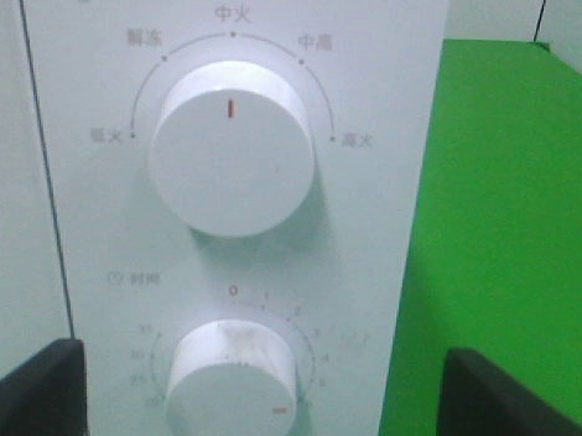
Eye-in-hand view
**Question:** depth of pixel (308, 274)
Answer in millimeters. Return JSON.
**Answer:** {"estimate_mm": 169}

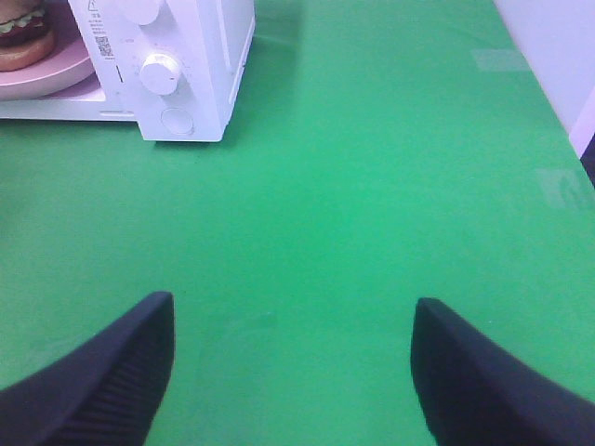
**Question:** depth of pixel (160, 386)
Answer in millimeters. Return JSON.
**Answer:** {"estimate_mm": 106}

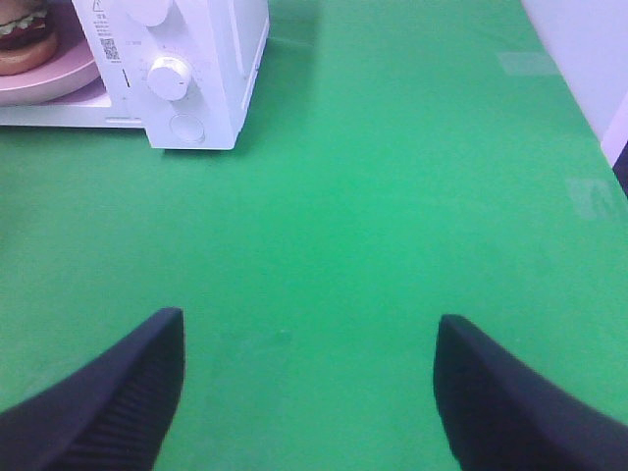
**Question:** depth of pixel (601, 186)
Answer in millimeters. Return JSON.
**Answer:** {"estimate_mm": 490}

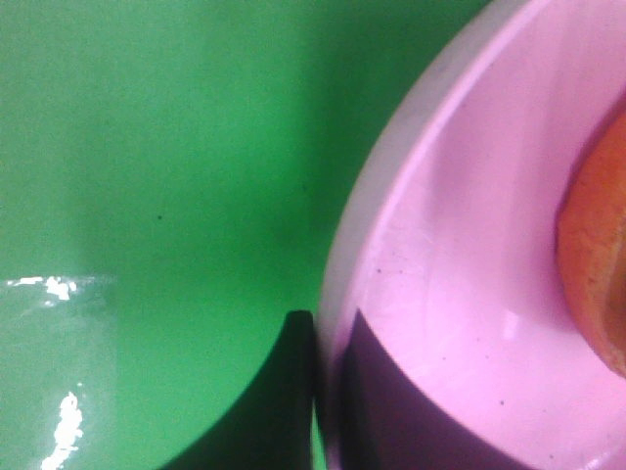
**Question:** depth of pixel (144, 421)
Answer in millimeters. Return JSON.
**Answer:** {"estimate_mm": 156}

